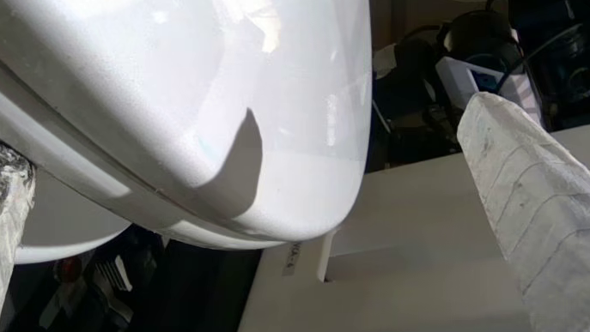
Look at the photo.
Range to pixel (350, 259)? about 40.9 cm
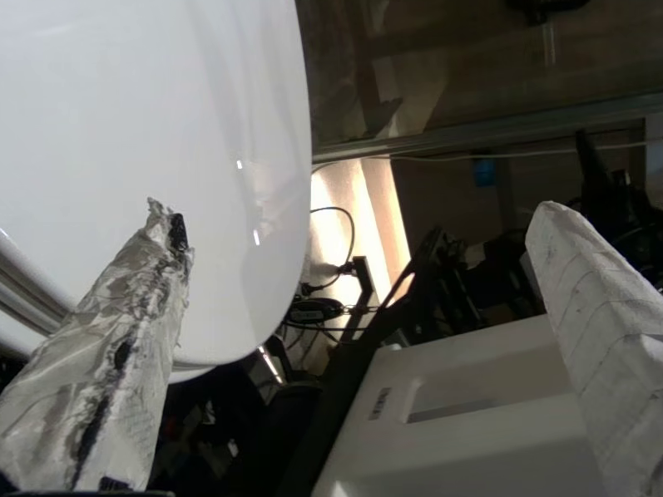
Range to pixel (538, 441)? about 33.4 cm
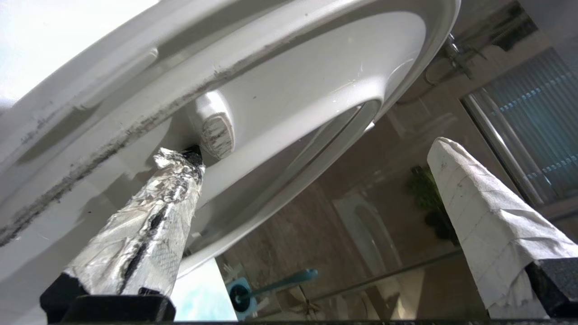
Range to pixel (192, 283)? about 50.1 cm
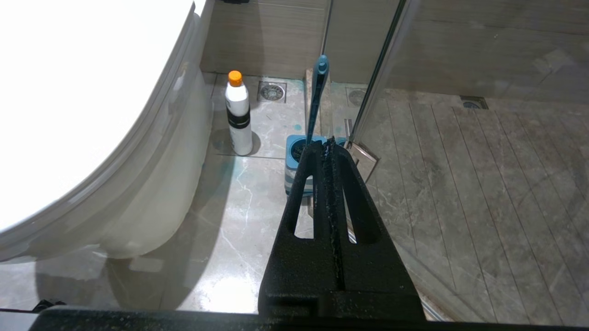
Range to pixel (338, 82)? about 90.9 cm
